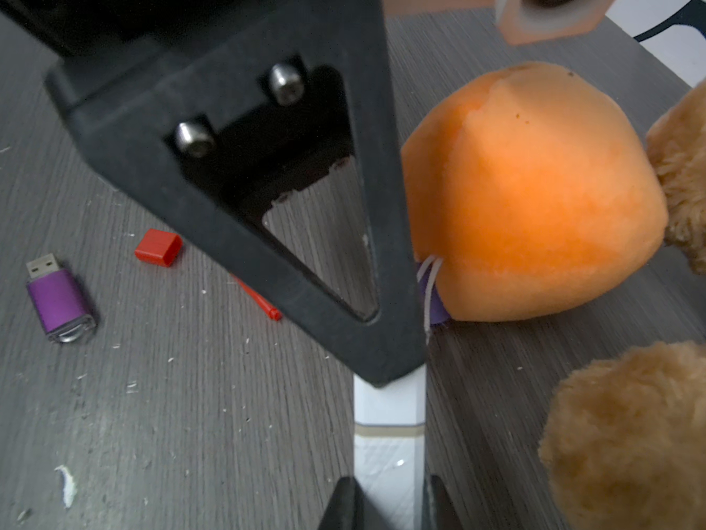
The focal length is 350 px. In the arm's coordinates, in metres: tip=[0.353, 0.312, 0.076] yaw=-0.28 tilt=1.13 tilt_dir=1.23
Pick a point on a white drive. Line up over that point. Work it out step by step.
White drive: at (386, 431)
Spot straight below the gripper: (395, 492)
Gap right in the image ~ -0.004 m
Gap up in the image ~ 0.010 m
Image right, in the arm's axes = (cos(yaw), sin(yaw)) = (cos(-0.28), sin(-0.28)) = (0.961, -0.276)
Image up, in the arm's axes = (-sin(yaw), cos(yaw)) = (0.276, 0.961)
Move = gap right * image right + gap up * image up = -0.004 * (0.961, -0.276) + 0.010 * (0.276, 0.961) = (-0.001, 0.011) m
Target = tip + move = (0.353, 0.312) + (-0.001, 0.011) = (0.352, 0.323) m
Distance to move = sqrt((-0.001)**2 + 0.011**2) = 0.011 m
Lined up before the move (within 0.02 m)? 0.011 < 0.02, so yes
